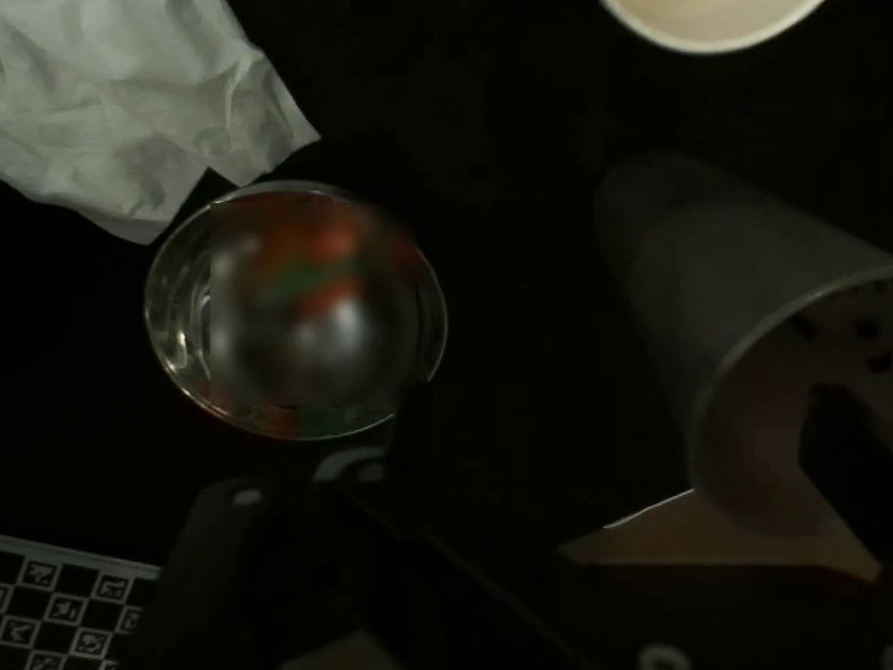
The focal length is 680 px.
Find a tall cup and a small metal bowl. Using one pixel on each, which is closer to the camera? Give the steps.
Tall cup: at (706, 270), depth: about 21.9 cm
Small metal bowl: at (299, 307), depth: about 31.6 cm
Compare the depths: 21.9 < 31.6
Answer: tall cup
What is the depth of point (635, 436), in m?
0.424
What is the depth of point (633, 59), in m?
0.305
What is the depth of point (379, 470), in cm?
11.6
